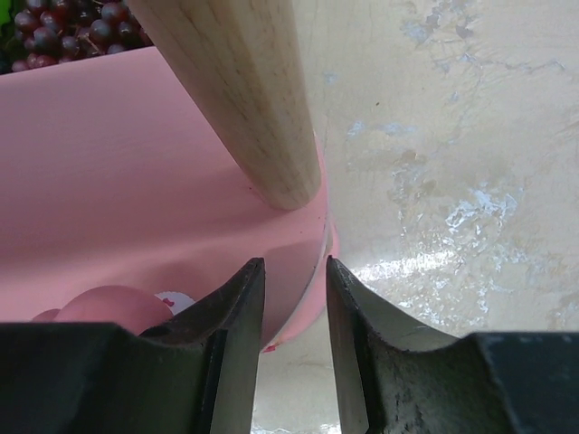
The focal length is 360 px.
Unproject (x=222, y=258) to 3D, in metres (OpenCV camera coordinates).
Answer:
(-0.033, 0.016, 0.156)

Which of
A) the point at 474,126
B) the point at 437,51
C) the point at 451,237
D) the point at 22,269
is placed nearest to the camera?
the point at 22,269

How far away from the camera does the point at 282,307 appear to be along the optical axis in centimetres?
14.8

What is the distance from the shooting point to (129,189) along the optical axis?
17.0 cm

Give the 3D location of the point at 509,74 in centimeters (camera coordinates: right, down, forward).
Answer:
(22.2, -15.4, 36.7)

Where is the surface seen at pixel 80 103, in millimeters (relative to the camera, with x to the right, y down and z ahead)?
(-114, -63, 187)

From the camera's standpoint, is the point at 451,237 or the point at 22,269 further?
the point at 451,237

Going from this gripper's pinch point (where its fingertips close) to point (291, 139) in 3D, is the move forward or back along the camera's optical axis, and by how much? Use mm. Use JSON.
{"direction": "back", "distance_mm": 48}

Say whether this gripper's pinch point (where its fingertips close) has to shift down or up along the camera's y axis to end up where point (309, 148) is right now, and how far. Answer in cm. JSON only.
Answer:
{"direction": "up", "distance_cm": 4.3}

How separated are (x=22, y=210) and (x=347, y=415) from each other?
183 millimetres

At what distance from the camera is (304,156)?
0.12 m

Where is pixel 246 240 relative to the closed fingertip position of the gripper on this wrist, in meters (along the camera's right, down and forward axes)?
(-0.021, -0.010, 0.007)

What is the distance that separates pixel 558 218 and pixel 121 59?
374mm

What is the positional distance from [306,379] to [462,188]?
0.766 feet

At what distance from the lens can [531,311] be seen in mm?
310

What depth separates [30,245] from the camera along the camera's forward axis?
0.17 m

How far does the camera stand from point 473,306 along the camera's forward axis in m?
0.32

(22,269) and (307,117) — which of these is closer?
(307,117)

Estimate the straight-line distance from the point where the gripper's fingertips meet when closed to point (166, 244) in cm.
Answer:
5.9

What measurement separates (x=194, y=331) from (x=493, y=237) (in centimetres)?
32.8

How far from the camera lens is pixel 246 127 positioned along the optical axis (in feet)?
0.29

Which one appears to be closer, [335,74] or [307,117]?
[307,117]

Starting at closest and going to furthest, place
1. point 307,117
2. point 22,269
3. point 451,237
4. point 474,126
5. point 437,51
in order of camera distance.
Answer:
point 307,117
point 22,269
point 451,237
point 474,126
point 437,51

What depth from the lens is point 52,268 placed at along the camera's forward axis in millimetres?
165

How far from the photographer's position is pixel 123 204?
16.8 cm

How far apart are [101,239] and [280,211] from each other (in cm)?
8.6

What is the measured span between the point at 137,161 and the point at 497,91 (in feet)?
1.18
